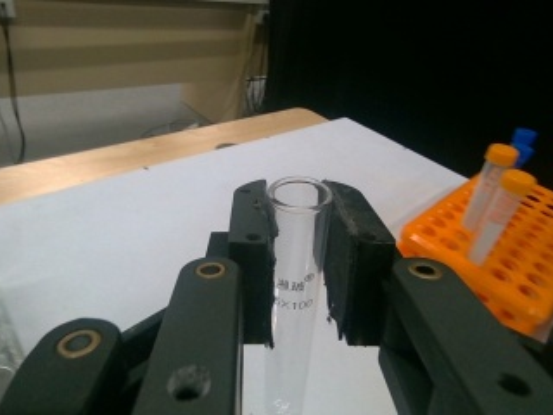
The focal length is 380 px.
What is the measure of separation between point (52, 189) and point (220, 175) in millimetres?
190

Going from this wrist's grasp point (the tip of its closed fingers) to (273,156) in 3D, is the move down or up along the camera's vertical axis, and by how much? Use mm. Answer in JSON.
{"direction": "up", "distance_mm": 72}

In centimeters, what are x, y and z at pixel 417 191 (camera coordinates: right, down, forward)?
(18.6, -2.2, 50.7)

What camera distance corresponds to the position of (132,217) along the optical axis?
1.188ft

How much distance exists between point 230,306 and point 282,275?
3.7 centimetres

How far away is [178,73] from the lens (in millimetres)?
1686

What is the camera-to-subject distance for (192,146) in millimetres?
542

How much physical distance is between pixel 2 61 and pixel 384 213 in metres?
1.394

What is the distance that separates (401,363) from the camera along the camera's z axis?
74 mm

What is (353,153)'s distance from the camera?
1.870 feet

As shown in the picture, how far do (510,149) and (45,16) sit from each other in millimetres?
1471

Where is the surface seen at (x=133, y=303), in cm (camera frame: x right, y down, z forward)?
(-11.0, 7.4, 28.1)

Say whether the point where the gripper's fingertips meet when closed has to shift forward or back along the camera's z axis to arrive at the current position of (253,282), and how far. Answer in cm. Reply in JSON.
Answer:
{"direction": "back", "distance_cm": 3.0}

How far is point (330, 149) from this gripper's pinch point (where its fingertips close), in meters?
0.471

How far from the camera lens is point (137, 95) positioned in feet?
7.541

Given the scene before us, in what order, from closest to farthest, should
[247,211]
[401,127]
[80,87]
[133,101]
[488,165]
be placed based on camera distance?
[247,211], [488,165], [401,127], [80,87], [133,101]

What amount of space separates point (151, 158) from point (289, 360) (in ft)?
1.441

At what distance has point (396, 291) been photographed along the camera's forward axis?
0.072 metres

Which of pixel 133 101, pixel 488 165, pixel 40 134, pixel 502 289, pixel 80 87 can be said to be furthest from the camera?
pixel 133 101

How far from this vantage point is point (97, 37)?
4.520 feet

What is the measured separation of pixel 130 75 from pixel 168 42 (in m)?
0.215

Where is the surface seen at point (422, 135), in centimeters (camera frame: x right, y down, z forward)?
(45.4, -22.4, 119.7)

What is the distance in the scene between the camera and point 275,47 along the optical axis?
1.475 m

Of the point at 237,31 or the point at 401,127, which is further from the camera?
the point at 237,31

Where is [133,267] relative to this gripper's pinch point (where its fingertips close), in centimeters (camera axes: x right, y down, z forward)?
(-12.4, 4.9, 19.9)

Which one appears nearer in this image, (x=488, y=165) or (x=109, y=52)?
(x=488, y=165)

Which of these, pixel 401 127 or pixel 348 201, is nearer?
pixel 348 201
